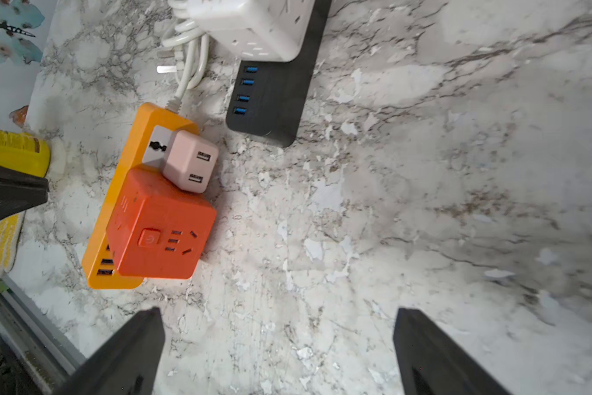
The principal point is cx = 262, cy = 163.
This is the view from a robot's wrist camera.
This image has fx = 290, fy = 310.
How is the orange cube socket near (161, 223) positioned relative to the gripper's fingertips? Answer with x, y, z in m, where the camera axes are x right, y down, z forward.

(-0.080, -0.009, 0.118)

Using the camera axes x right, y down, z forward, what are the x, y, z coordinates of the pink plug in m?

(-0.061, -0.006, 0.234)

